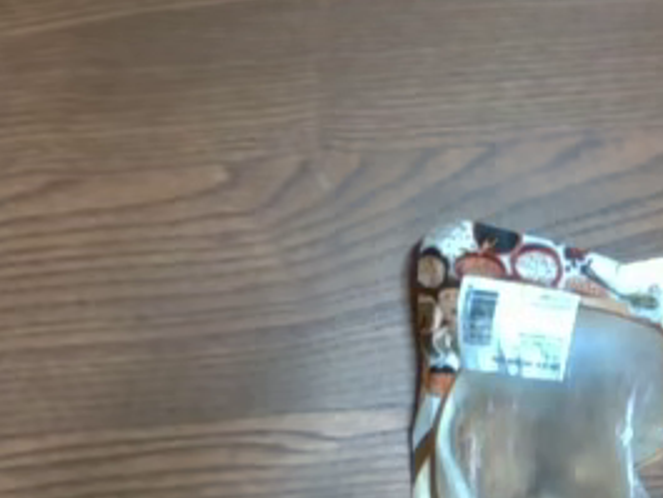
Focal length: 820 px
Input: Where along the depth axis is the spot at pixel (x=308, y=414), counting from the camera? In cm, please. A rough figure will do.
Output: Somewhere near 37 cm.
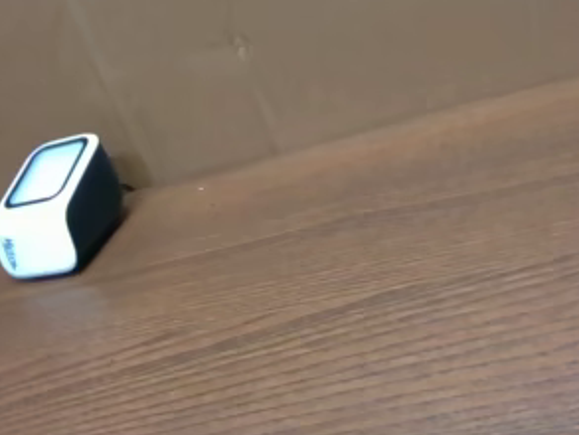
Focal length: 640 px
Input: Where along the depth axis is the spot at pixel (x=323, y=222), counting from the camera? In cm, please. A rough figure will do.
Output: Somewhere near 51 cm.
